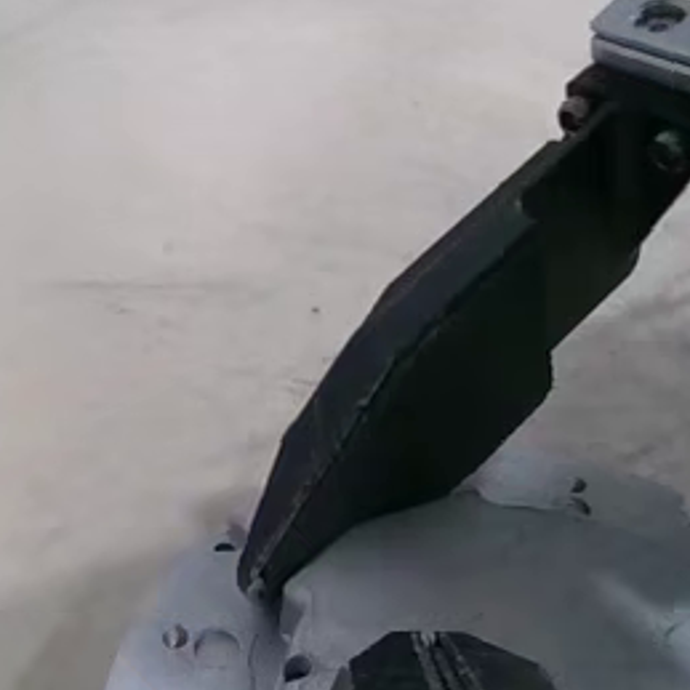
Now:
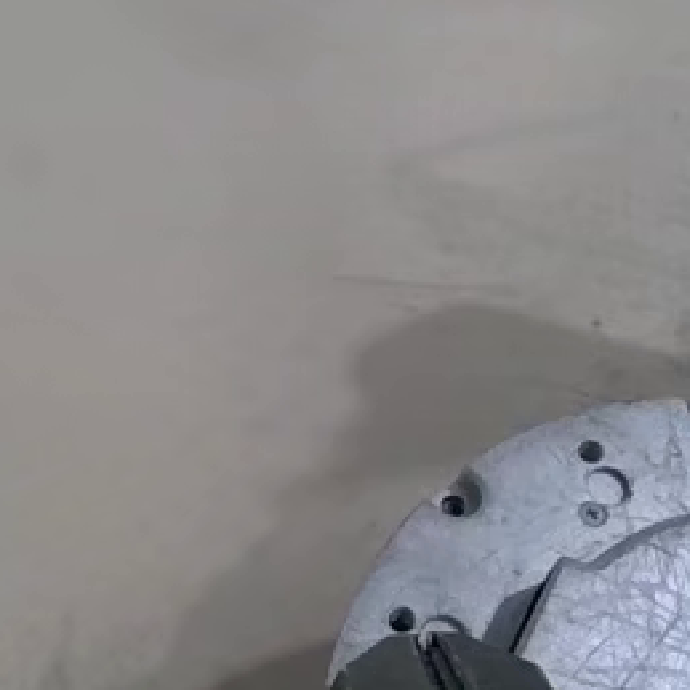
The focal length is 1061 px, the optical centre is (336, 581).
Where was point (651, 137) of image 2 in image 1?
[382, 123]
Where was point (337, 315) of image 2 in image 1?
[48, 322]
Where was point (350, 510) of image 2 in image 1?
[50, 522]
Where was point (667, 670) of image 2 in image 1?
hidden
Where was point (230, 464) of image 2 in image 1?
out of view
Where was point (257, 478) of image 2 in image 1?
out of view
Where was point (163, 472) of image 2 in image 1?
out of view
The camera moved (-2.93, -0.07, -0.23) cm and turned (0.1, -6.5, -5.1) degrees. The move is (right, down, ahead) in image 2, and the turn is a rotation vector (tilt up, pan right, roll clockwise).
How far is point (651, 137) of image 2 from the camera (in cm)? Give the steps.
In image 1: (382, 123)
Lens distortion: too large to triangulate
Depth by eye ≈ 28.2 cm
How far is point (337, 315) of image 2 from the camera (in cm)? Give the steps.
In image 1: (48, 322)
Lens distortion: small
Without the rotation = (48, 322) rotated by (-0.1, 6.5, 5.1) degrees = (197, 311)
Disparity in x = 197 - 337 = -140 px
Pixels from centre = 197 - 336 = -139 px
Depth = (focal length * move right - pixels from centre * move ahead) / disparity = (1061 * (-2.93) - (-139) * (-0.23)) / (-140) = (-3108.73 - 31.97) / (-140) = -3140.7 / (-140) = 22.4 cm
